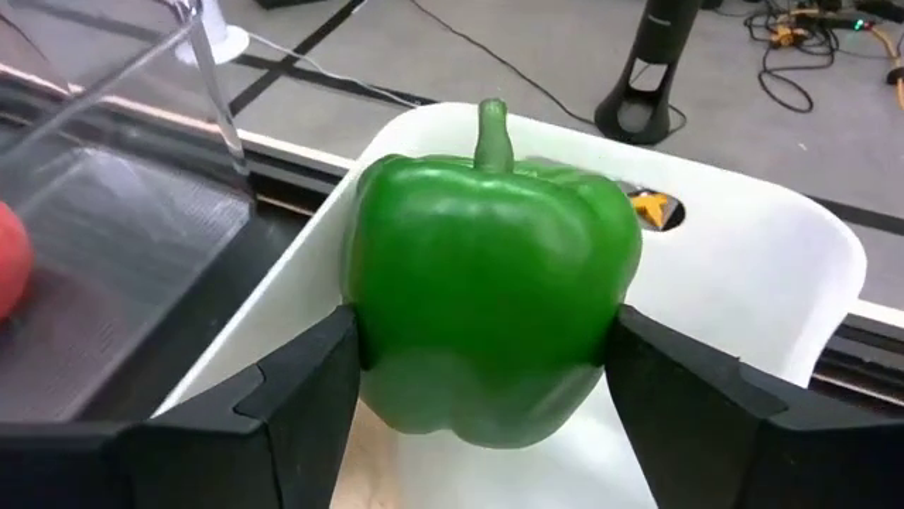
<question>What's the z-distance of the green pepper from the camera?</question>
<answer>9.2 cm</answer>
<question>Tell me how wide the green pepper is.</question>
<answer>6.3 cm</answer>
